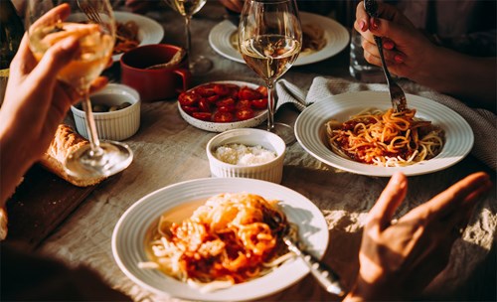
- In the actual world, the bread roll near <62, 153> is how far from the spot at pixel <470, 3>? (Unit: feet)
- Around 3.2 ft.
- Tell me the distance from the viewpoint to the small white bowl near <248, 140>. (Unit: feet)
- Around 4.2 ft.
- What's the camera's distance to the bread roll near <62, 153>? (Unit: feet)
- Around 4.1 ft.
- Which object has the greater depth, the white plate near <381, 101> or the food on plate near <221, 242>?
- The white plate.
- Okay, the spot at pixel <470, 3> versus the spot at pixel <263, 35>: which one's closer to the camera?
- The spot at pixel <263, 35>.
